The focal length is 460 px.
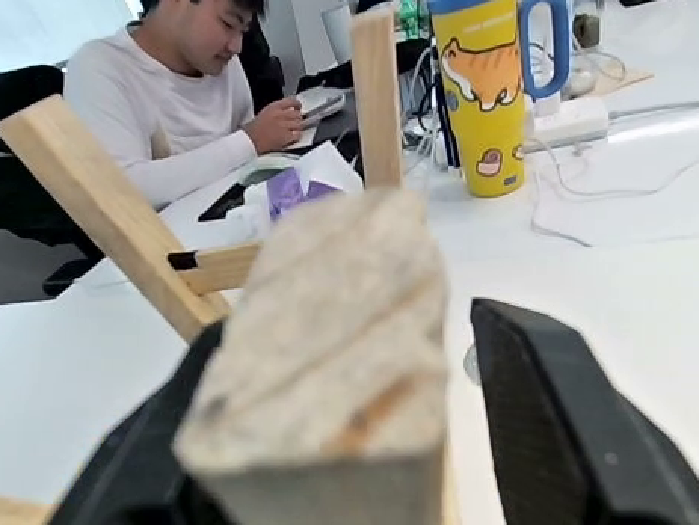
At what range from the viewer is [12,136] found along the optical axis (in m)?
0.222

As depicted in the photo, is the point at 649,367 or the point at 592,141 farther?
the point at 592,141

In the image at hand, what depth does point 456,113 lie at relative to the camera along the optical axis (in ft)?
1.666

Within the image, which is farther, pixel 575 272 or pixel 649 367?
pixel 575 272

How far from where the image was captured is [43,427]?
17.13 inches

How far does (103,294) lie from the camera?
0.654m

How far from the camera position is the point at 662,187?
0.444 meters

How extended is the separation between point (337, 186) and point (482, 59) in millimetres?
207

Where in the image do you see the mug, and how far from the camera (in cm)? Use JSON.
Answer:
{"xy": [486, 80], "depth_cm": 47.1}

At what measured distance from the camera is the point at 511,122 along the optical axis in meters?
0.496

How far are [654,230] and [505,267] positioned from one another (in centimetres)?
13.0

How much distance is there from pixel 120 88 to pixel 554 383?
1003 mm

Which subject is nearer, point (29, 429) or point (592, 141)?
point (29, 429)

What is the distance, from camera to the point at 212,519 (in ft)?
0.194

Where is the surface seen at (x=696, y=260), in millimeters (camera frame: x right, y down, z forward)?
(272, -2, 347)

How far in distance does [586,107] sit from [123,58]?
814 millimetres

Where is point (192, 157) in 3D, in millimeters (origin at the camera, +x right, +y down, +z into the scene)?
(-293, -195, 896)

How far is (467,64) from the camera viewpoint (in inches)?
18.41
